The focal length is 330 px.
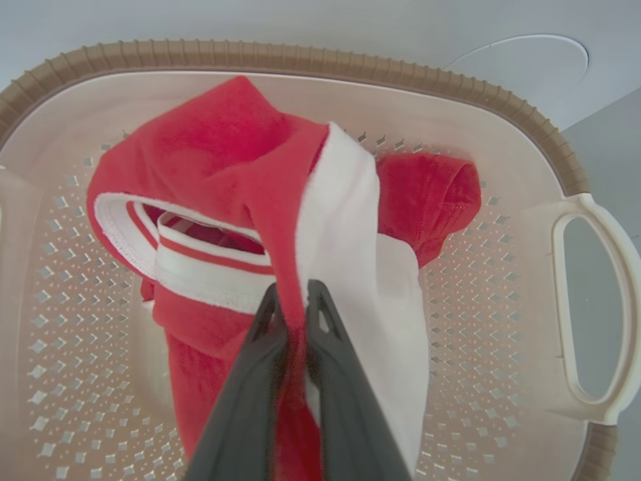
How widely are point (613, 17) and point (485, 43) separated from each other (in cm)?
6.0

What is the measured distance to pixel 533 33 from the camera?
182 mm

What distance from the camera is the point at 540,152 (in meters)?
0.17

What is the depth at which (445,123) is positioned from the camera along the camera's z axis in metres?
0.18

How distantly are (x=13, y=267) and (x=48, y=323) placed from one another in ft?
0.12

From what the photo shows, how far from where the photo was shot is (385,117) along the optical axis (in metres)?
0.19

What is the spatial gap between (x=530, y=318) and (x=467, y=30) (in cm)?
16.7

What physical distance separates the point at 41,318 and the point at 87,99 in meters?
0.11

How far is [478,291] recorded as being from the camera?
0.22 metres

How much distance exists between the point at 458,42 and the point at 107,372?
28.8 centimetres

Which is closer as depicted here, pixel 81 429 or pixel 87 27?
pixel 81 429

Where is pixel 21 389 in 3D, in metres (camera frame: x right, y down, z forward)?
(-0.137, 0.068, 0.134)

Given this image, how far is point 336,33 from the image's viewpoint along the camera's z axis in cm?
20.1

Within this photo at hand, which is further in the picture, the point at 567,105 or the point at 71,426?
the point at 567,105

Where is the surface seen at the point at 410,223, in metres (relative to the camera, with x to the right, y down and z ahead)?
(0.061, -0.011, 0.221)

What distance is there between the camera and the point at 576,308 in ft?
1.09

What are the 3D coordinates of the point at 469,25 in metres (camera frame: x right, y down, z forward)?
(0.082, -0.118, 0.182)

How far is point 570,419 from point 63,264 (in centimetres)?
26.9

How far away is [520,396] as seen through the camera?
17.7cm

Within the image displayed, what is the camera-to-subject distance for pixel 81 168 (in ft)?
0.53

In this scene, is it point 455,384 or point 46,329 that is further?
point 455,384
